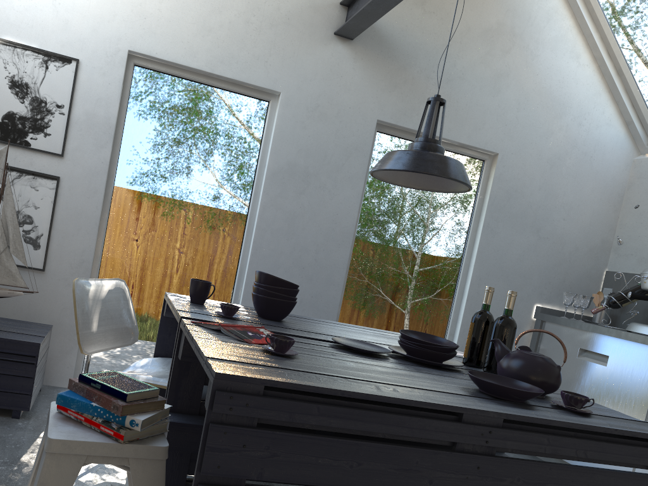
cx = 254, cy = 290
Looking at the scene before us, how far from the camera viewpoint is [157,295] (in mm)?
3655

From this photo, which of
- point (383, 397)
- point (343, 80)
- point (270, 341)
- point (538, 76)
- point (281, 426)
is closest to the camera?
point (383, 397)

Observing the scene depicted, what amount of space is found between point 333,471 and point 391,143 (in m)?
3.00

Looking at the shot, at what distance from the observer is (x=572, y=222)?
423 cm

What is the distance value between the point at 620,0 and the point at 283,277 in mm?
2996

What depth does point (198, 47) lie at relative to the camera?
11.3ft

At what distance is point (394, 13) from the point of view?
371cm

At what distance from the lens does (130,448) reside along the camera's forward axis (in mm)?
1542

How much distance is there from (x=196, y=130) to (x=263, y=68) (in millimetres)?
589

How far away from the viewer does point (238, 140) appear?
3659 mm

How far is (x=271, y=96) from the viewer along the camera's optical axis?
364 cm

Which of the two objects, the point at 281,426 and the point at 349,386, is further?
the point at 281,426

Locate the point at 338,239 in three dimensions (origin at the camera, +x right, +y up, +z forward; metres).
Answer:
(0.58, 0.35, 3.81)

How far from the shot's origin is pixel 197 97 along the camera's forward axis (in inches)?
140

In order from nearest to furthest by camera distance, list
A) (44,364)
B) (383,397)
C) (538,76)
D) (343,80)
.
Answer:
(383,397)
(44,364)
(343,80)
(538,76)

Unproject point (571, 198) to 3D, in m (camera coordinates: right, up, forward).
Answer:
(2.40, 0.70, 4.20)

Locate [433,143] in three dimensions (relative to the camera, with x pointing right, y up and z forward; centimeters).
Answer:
(75, 61, 229)

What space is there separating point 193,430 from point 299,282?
1938mm

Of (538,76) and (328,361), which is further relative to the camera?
(538,76)

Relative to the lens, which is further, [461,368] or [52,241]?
[52,241]

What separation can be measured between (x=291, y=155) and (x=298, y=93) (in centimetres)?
40

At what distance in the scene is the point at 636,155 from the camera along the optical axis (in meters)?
4.29

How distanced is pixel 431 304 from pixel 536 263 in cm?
88
